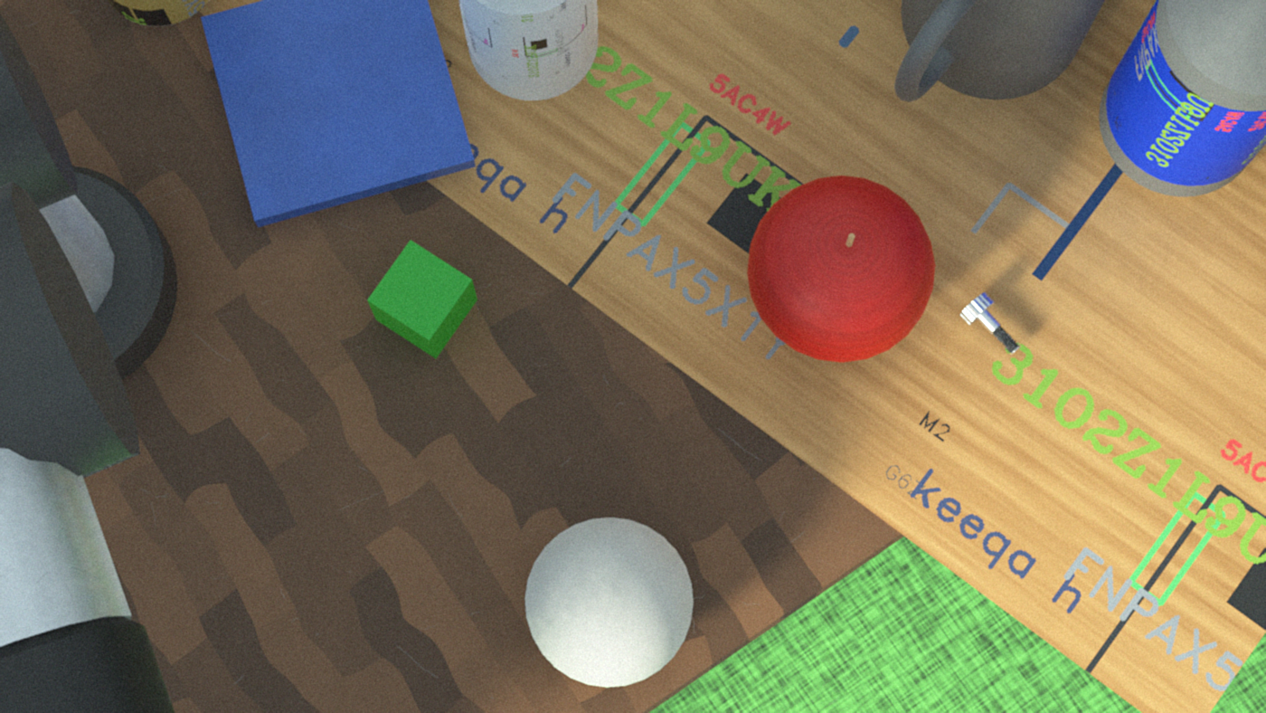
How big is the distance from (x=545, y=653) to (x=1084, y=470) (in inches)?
9.48

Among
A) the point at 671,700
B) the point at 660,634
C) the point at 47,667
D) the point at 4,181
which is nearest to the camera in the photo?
the point at 47,667

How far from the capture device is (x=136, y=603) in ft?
2.887

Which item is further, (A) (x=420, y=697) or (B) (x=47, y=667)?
(A) (x=420, y=697)

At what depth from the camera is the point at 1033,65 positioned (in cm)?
89.8

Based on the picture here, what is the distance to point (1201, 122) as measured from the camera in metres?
0.841

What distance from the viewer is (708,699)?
151.2 cm

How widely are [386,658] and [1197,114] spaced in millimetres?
392

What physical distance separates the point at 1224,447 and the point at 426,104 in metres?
0.370

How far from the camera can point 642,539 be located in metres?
0.831

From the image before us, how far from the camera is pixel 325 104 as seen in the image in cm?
92.3

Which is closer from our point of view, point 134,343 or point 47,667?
point 47,667

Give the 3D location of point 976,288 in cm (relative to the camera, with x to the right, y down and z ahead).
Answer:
(14.7, -2.9, 91.2)

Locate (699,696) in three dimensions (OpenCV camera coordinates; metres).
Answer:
(0.047, 0.241, 1.512)

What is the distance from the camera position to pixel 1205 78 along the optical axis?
80.8 centimetres

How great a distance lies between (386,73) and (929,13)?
0.235 m

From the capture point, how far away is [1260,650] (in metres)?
1.520
